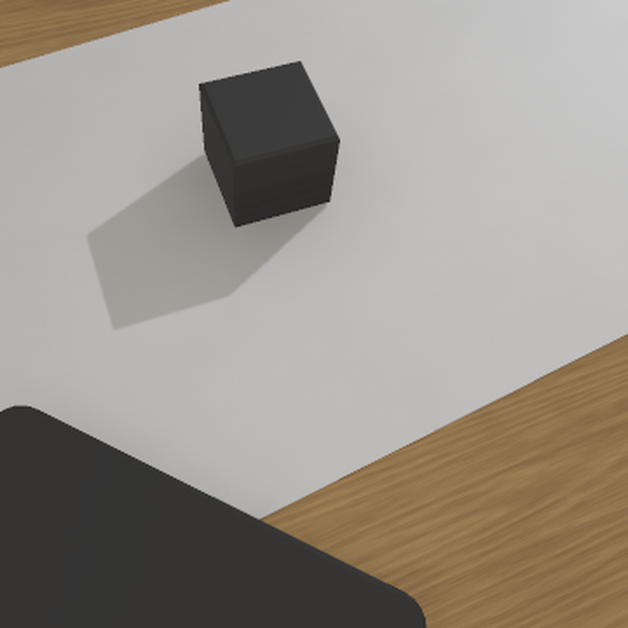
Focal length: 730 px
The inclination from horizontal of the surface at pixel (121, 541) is 0°.
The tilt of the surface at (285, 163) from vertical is 1°.
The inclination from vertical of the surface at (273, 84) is 90°.
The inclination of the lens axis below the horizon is 62°.
